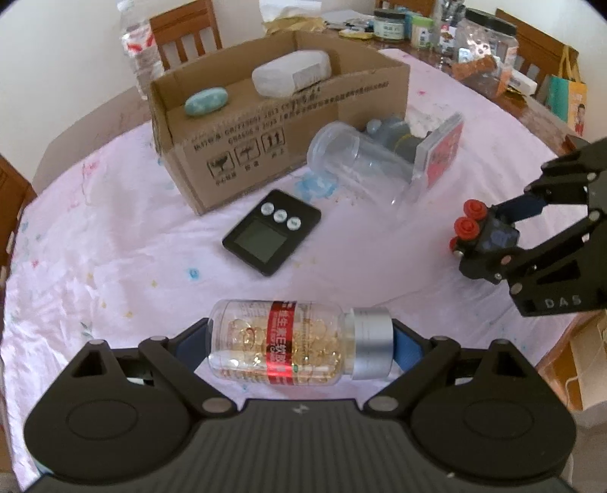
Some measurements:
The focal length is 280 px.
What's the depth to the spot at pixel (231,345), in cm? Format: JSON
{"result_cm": 12}
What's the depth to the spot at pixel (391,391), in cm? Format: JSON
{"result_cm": 6}
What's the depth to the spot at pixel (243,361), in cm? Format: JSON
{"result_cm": 12}
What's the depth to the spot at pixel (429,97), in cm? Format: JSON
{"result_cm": 32}
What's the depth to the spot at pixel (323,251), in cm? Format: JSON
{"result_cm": 21}
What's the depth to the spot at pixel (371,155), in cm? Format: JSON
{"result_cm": 20}
